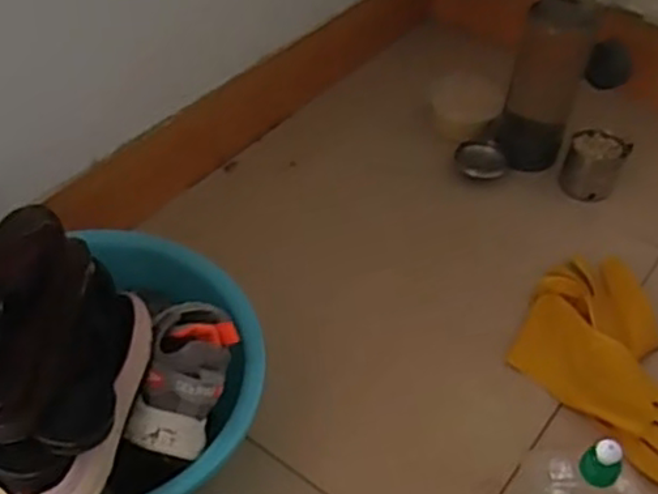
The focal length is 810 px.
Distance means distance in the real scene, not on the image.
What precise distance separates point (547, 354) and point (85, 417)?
0.59 m

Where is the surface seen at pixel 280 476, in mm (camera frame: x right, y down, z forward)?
(-54, 253, 886)

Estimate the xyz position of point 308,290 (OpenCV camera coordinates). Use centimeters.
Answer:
(-2.9, 6.2, 114.3)

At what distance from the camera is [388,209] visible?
1.22 meters

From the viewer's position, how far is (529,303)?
107.8 centimetres

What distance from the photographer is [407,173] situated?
4.130 feet

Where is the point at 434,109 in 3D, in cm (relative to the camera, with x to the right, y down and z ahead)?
(17.4, -22.7, 136.0)

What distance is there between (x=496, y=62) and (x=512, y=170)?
0.707 ft

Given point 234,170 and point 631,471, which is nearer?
point 631,471

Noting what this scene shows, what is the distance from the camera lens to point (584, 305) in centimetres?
106.1

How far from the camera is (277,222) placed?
3.983 feet

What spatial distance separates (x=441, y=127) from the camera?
135.4 centimetres

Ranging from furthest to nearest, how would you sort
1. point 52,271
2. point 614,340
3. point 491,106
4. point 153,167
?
1. point 491,106
2. point 153,167
3. point 614,340
4. point 52,271

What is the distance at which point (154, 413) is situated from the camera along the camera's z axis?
71.8 centimetres

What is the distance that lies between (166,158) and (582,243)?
622 mm

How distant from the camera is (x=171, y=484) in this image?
2.327 ft

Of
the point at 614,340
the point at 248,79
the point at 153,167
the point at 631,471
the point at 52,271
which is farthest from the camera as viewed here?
the point at 248,79

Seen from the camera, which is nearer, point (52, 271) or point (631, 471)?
point (52, 271)

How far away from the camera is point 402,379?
3.349 feet

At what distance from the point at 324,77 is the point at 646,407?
2.344ft

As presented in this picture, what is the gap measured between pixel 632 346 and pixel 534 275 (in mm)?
166

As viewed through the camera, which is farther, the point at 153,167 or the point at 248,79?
the point at 248,79

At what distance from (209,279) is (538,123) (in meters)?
0.68
